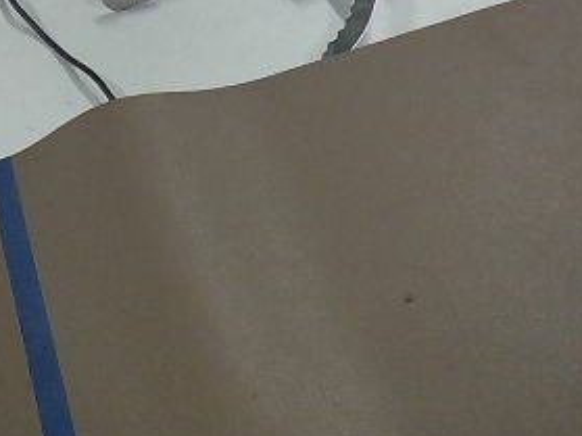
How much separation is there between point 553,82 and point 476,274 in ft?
0.302

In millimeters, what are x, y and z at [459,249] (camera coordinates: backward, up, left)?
(-329, -11, -57)

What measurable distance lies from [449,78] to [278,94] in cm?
6.5

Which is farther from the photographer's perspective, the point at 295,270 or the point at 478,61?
the point at 478,61

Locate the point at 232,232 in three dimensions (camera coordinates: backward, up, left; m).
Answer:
(-0.341, -0.005, 0.021)

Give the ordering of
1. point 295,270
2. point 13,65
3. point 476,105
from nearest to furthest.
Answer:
point 295,270
point 476,105
point 13,65

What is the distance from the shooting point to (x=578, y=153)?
35.0cm

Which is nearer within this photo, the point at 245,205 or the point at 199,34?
the point at 245,205

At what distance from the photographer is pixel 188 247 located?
33.8 centimetres

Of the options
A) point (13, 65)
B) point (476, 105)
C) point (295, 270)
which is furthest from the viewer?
point (13, 65)

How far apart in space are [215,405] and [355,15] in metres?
0.293

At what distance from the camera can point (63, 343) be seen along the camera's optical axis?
1.044 ft

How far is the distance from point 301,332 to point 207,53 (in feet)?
0.904

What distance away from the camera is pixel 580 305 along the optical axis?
0.312 metres

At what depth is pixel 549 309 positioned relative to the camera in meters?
0.312

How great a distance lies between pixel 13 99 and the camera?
1.782ft

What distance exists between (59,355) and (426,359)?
0.120 metres

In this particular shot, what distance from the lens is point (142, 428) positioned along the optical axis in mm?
297

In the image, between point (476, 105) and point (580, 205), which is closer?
point (580, 205)

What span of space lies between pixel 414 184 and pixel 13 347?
0.150 meters

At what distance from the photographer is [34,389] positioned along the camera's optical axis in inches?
12.15

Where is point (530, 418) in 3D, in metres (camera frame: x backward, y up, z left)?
(-0.289, -0.060, -0.072)

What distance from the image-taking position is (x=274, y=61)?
0.544m
